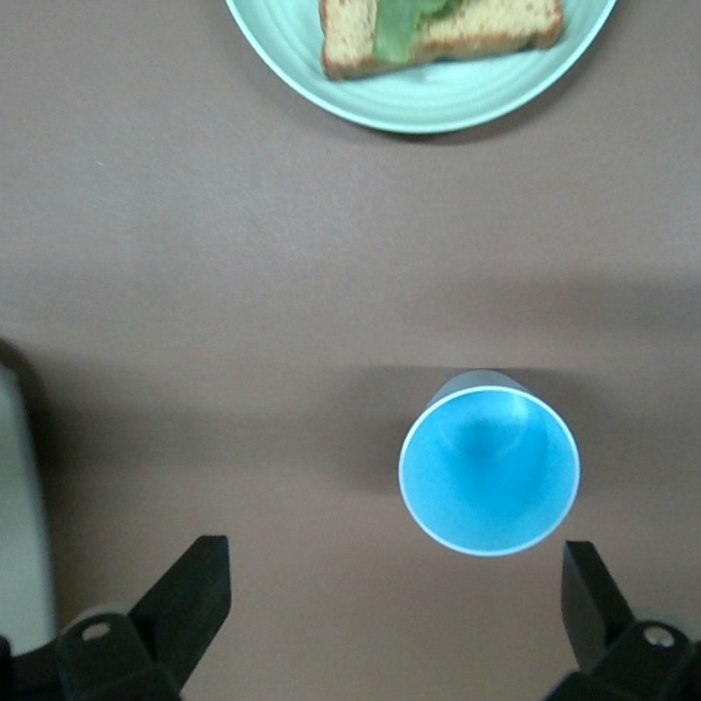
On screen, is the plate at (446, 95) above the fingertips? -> yes
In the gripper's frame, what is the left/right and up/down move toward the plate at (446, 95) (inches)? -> 0.7 in to the right and 7.2 in up
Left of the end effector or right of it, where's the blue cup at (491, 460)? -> right
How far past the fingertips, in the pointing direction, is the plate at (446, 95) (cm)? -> 13.7 cm
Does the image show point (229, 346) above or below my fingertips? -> above
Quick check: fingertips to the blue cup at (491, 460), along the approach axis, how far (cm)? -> 15.8 cm
